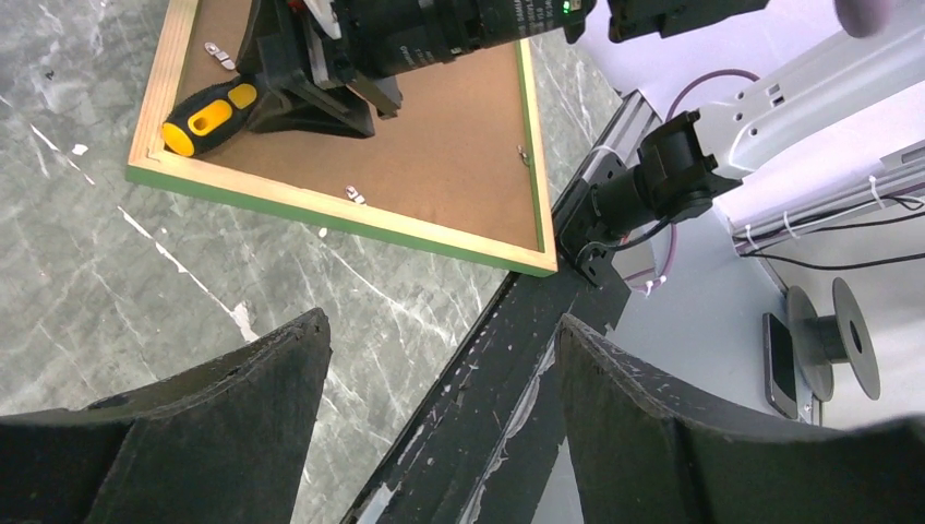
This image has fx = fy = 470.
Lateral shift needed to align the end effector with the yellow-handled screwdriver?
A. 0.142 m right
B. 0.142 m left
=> B. 0.142 m left
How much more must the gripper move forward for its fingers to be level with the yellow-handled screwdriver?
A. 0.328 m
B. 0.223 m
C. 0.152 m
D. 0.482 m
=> C. 0.152 m
